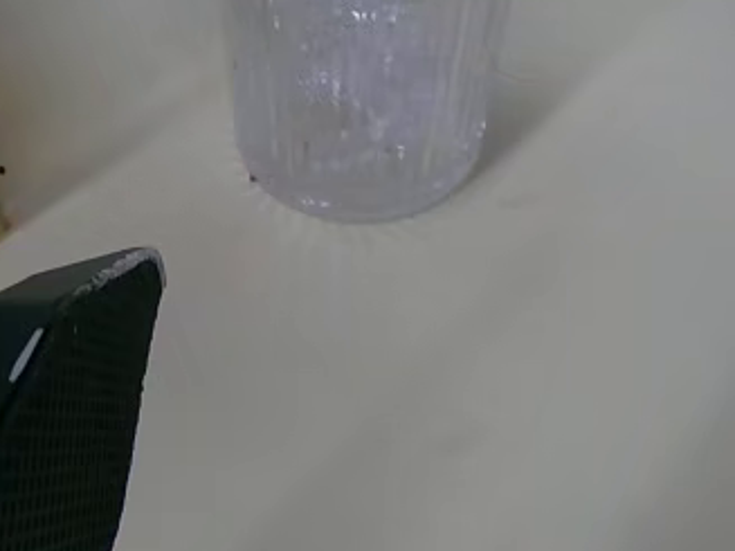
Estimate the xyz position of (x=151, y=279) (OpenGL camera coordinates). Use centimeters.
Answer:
(-2.4, 0.0, -10.0)

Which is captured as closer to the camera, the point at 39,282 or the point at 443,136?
the point at 39,282

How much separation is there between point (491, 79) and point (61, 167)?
0.11 m

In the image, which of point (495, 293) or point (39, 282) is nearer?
point (39, 282)

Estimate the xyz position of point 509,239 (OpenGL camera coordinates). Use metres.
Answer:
(0.035, 0.009, -0.222)

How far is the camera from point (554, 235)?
22.3 cm

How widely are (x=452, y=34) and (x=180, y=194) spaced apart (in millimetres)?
84

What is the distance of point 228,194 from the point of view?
0.747 feet

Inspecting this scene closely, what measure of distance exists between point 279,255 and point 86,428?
5.51 inches

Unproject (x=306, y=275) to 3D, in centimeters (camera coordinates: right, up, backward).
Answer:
(-1.5, 0.0, -21.5)

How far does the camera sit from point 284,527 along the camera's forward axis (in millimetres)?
178

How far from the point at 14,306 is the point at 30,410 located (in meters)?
0.01

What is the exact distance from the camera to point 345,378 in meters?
0.20

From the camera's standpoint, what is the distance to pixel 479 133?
8.93 inches

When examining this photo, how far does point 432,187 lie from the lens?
223mm

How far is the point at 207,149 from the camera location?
235mm

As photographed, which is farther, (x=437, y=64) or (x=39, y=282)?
(x=437, y=64)

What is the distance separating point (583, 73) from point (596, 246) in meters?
0.06

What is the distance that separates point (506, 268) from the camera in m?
0.22

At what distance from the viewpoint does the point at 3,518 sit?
0.212ft

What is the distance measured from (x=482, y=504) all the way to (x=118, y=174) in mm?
124
